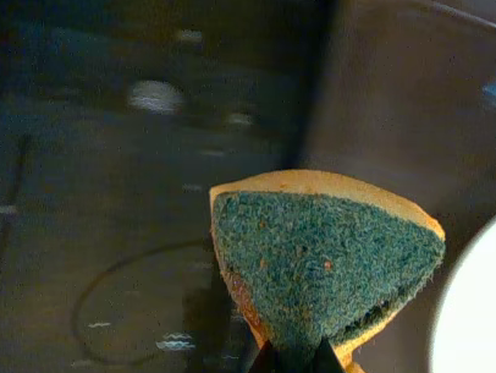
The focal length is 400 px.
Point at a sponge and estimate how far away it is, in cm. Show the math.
Position in the image: (330, 246)
Endpoints: (212, 224), (403, 306)
Apparent span = sqrt((403 - 212)**2 + (306 - 224)**2) = 208 px
Actual span ~ 4.5 cm
Distance = focal length * actual span / apparent span = 400 * 4.5 / 208 = 8.7 cm
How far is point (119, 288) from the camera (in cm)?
19.5
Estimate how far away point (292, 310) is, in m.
0.08
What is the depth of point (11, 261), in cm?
18.7
